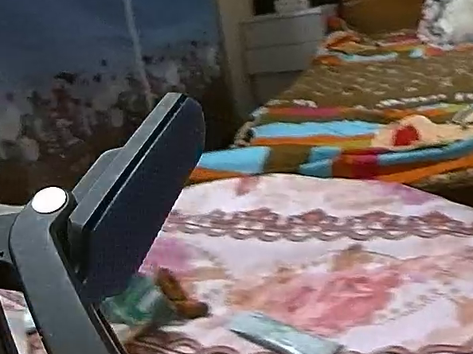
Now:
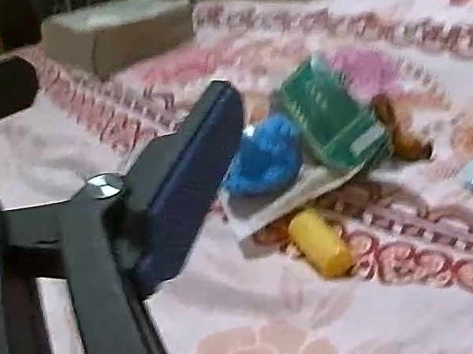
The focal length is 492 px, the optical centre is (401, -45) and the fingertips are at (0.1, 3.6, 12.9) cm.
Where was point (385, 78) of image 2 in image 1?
[181, 260]
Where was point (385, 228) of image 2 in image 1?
out of view
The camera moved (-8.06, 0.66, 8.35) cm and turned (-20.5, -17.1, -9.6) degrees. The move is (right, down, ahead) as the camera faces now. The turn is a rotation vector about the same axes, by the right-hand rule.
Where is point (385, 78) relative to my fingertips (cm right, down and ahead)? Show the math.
Same point in image 1: (181, 260)
Lens distortion: too large to triangulate
Depth: about 31.0 cm
Right of the camera: about -1.0 cm
Down from the camera: about 7.9 cm
Offset = (right, down, depth) - fingertips = (-1.0, 7.9, 31.0) - (0.1, 3.6, 12.9) = (-1.1, 4.3, 18.1) cm
Between the fingers? no
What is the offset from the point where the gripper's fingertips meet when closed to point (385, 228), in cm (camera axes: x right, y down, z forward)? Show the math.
Same point in image 1: out of view, so can't triangulate
Depth: about 18.8 cm
Right of the camera: about -0.7 cm
Down from the camera: about 11.8 cm
Offset = (right, down, depth) - fingertips = (-0.7, 11.8, 18.8) - (0.1, 3.6, 12.9) = (-0.8, 8.2, 5.9) cm
Between the fingers? no
